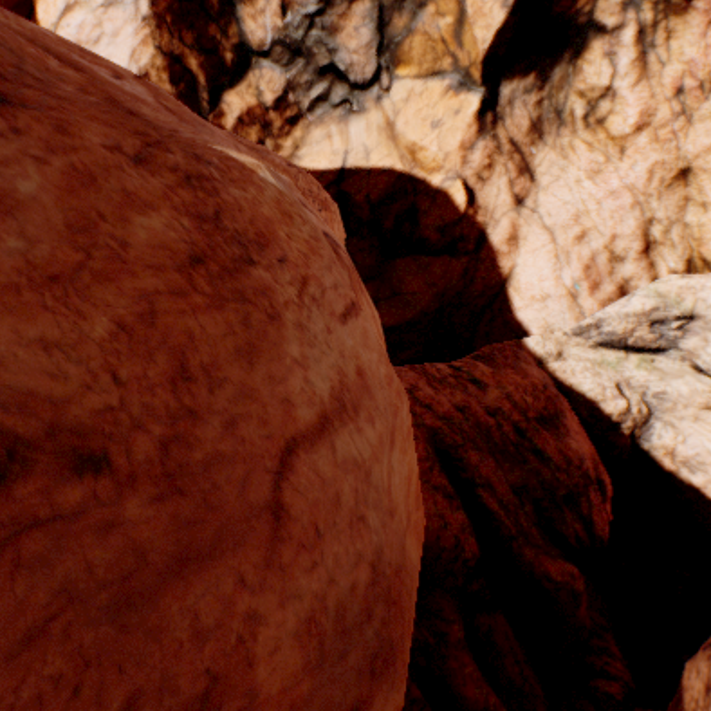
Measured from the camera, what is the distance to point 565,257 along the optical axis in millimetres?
15919

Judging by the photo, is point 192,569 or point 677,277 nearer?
point 192,569

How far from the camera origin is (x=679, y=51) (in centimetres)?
1562

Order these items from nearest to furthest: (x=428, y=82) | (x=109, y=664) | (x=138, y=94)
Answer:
(x=109, y=664) < (x=138, y=94) < (x=428, y=82)

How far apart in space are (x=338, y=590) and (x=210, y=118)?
16171 mm

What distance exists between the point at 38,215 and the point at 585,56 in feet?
59.3

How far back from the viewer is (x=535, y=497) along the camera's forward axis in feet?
37.5

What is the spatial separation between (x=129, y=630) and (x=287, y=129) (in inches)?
707

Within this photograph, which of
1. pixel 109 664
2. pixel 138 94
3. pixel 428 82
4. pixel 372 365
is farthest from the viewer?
pixel 428 82

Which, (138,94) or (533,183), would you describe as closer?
(138,94)

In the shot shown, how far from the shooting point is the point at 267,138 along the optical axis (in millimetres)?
17197

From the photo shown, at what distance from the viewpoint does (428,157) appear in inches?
636

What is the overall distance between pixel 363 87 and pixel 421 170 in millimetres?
3743

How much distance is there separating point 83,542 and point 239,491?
0.67 metres

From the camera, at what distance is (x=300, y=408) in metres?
2.79

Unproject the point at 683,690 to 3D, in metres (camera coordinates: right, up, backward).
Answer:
(2.94, -3.03, -5.95)

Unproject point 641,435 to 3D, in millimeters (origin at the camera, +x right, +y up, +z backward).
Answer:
(6778, -1862, -15093)

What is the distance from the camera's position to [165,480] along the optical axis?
202 centimetres

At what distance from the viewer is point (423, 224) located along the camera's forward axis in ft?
52.7

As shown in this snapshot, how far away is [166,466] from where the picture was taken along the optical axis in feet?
6.72

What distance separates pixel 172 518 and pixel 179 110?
16.0 ft

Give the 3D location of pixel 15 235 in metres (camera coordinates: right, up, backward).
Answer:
(-1.29, 0.45, -2.02)

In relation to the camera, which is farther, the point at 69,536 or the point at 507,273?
the point at 507,273
